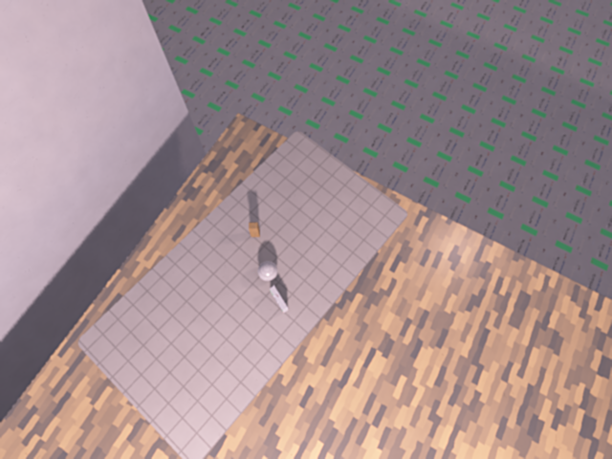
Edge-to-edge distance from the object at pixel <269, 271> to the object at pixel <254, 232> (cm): 7
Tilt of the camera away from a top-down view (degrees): 21
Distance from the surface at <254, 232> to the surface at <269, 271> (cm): 10
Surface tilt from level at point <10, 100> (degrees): 90
